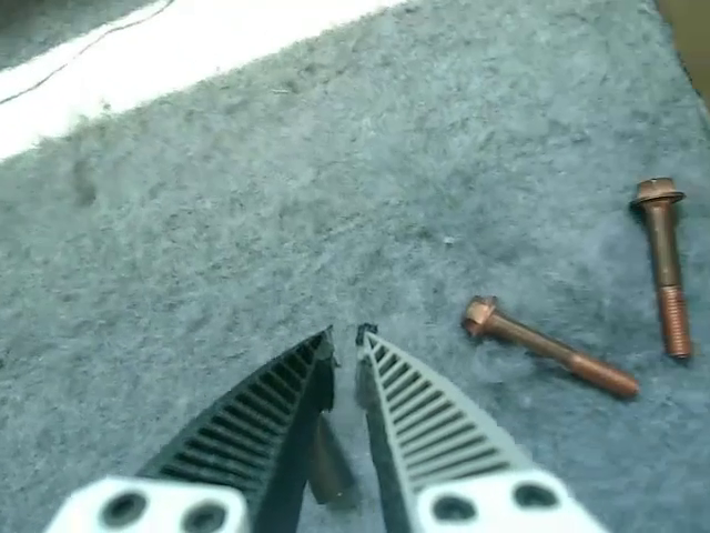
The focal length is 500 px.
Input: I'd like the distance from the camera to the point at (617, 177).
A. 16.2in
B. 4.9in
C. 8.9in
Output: C.
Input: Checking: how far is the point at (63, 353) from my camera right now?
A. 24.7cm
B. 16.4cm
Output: A.
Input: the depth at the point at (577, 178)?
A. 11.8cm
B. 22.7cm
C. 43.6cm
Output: B.
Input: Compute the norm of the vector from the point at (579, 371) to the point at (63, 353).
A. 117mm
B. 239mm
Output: B.
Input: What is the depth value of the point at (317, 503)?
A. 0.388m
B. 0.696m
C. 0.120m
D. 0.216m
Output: D.
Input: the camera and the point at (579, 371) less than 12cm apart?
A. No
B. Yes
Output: A.
